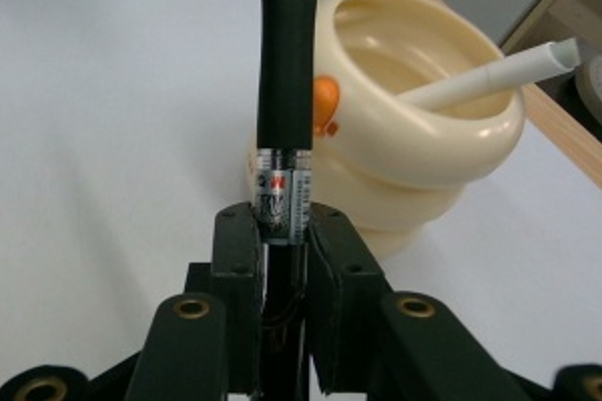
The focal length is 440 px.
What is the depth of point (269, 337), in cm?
9.2
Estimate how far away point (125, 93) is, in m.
0.26
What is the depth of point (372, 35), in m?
0.21
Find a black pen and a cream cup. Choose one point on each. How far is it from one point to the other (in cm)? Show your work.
Black pen: at (283, 91), depth ≈ 9.2 cm
Cream cup: at (406, 141), depth ≈ 15.0 cm
Gap in the image plane ≈ 4.8 cm
Depth gap = 15.0 - 9.2 = 5.8 cm
Straight-line distance = √(gap in the image plane² + depth gap²) = √(4.8² + 5.8²) = 7.5 cm
